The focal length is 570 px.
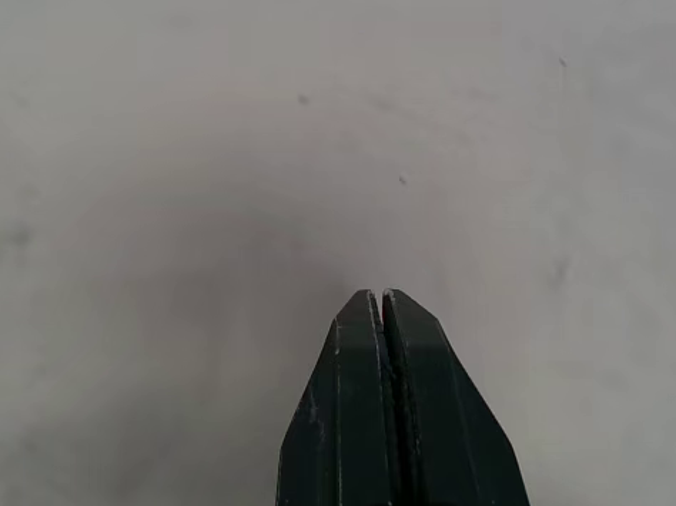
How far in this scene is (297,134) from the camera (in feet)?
0.480

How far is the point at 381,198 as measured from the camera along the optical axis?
14.2 cm

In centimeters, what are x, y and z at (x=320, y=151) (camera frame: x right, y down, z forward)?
(-0.5, -2.6, 14.5)

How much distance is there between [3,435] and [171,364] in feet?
0.103

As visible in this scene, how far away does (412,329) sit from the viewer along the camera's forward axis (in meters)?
0.084

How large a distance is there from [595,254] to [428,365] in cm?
8.9

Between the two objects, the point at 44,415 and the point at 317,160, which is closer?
the point at 44,415

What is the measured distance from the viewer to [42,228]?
11.9cm

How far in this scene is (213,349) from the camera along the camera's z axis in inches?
4.27

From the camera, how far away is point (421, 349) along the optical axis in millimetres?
79

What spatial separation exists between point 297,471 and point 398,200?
3.49 inches

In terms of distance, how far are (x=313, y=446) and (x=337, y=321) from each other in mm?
22

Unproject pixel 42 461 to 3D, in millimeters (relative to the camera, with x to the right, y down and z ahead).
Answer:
(-52, 36, 97)

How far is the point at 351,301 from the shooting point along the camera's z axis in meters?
0.094

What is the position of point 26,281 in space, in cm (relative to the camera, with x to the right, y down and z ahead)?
(-6.4, 0.6, 11.2)

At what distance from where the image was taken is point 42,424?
0.100 meters

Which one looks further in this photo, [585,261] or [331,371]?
[585,261]

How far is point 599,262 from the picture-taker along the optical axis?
0.145 meters

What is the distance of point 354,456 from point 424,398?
0.042 feet

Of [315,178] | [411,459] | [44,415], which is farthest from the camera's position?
[315,178]

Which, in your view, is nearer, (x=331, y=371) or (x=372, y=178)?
(x=331, y=371)

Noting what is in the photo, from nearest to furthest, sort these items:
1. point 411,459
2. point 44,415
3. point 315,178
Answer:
point 411,459
point 44,415
point 315,178
